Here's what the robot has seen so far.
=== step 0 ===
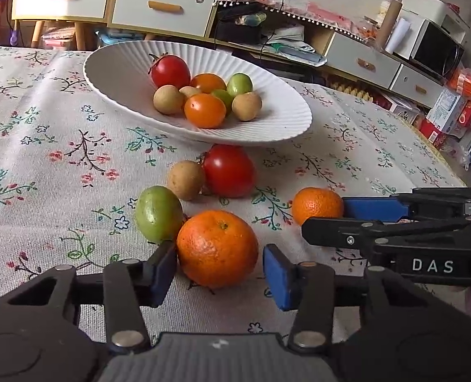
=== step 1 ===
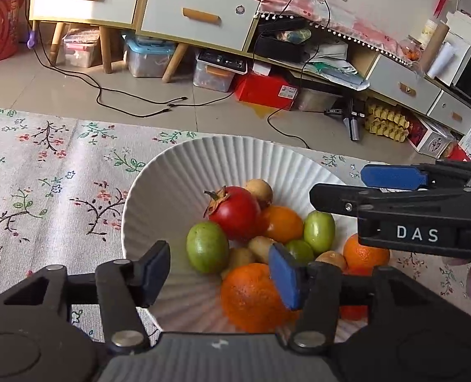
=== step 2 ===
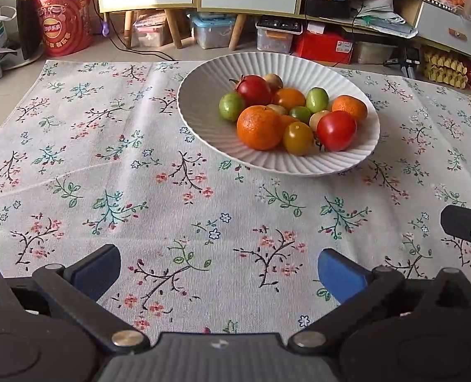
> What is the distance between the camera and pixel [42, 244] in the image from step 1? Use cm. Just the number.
17.8
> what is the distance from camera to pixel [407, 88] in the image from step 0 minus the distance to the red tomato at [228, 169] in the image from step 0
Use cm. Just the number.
124.9
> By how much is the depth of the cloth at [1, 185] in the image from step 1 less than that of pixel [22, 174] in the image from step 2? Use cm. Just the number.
6.9
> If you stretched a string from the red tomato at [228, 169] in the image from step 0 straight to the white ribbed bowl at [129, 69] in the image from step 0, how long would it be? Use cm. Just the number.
15.7
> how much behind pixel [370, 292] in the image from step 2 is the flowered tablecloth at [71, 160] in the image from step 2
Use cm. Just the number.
19.7
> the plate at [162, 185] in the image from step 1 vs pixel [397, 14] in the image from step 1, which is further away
pixel [397, 14] in the image from step 1
